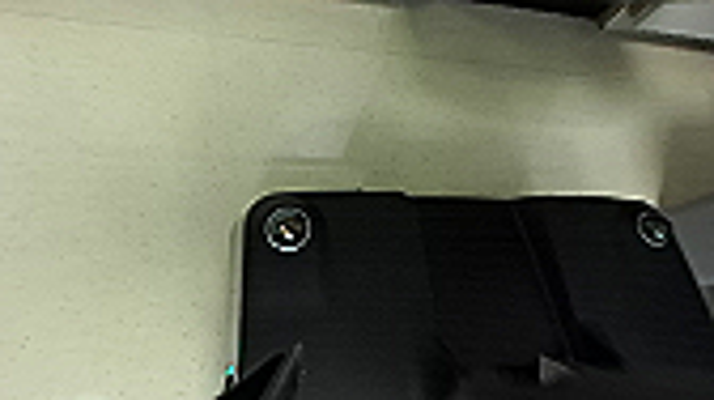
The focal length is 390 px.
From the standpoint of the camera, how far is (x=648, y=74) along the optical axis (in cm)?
115.5

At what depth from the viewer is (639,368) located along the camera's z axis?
488mm

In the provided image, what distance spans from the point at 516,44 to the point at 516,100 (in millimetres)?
184

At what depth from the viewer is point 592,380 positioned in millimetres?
229

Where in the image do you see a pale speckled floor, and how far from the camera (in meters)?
(116, 159), 0.745 meters

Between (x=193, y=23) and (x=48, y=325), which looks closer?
(x=48, y=325)

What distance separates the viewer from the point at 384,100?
2.993ft

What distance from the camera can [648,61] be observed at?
1.174 metres

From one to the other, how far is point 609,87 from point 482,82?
16.18 inches

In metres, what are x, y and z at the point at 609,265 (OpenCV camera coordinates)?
(0.358, 0.093, 0.546)

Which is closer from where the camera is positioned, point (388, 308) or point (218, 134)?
point (388, 308)

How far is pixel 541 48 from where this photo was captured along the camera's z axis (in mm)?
1088

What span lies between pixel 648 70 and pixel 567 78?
1.015ft

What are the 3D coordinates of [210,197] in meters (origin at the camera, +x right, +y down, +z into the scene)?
(-0.285, -0.005, 0.753)

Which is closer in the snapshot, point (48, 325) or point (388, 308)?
point (388, 308)

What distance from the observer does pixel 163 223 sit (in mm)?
723

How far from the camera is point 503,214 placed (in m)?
0.597

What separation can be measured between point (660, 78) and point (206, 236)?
4.412 ft
